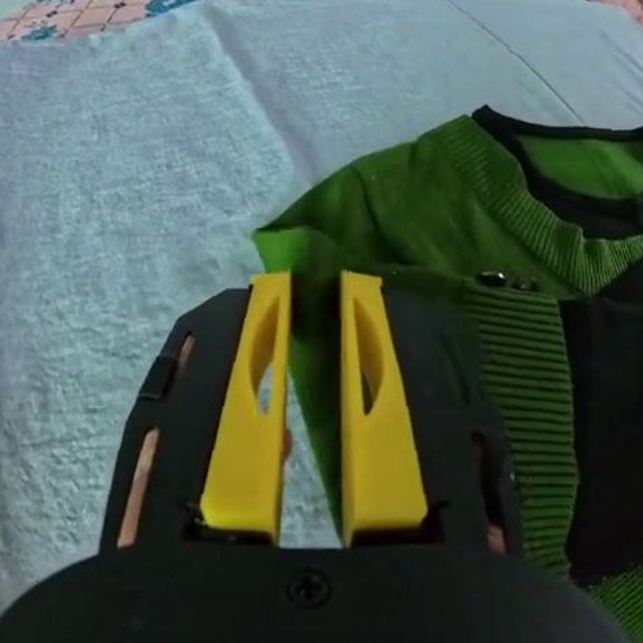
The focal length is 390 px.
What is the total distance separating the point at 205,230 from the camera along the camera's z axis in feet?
0.74

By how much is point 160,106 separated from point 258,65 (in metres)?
0.09

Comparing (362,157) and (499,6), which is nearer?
(362,157)

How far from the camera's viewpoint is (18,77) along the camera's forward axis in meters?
0.24

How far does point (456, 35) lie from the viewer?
1.141 feet

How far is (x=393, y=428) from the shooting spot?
0.255ft

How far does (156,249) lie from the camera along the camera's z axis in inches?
8.59

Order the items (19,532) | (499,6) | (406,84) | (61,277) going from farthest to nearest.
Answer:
(499,6) > (406,84) > (61,277) > (19,532)

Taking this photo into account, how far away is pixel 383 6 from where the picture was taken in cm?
35.2

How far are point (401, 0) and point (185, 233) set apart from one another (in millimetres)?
399

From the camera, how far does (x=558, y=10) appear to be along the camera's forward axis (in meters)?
0.44

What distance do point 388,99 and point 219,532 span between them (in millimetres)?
325

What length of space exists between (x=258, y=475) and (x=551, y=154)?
0.36 m

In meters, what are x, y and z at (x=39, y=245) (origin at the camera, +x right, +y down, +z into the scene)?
(-0.180, -0.045, 0.206)

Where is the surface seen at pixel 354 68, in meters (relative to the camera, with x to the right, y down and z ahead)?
(0.031, -0.222, 0.299)

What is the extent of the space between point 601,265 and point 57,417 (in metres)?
0.37

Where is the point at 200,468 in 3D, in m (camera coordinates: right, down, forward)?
(-0.023, 0.028, 0.069)

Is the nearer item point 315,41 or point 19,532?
point 19,532

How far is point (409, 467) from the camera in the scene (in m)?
0.07

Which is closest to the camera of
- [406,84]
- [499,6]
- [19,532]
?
[19,532]

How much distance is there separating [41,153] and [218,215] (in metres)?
0.15

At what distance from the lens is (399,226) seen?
233 millimetres
